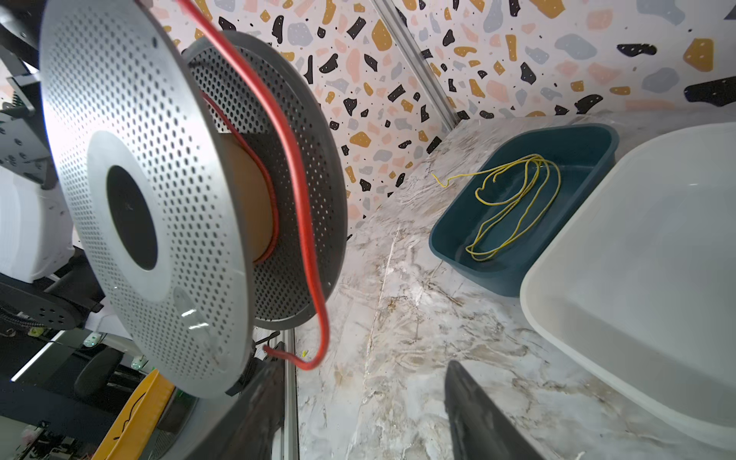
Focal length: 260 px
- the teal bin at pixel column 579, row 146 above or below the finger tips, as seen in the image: Above
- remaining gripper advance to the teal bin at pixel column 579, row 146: 30.2 cm
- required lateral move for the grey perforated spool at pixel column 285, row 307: Left
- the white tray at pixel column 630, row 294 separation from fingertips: 30.7 cm
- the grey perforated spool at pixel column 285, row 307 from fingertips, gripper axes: 5.5 cm to the left / 4.8 cm down / 8.5 cm forward
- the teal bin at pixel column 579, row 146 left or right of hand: Right
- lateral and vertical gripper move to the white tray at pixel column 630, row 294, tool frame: 26.4 cm to the right / 8.1 cm down
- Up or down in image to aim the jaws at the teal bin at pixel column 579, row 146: Up
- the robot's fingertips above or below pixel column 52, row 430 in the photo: Above
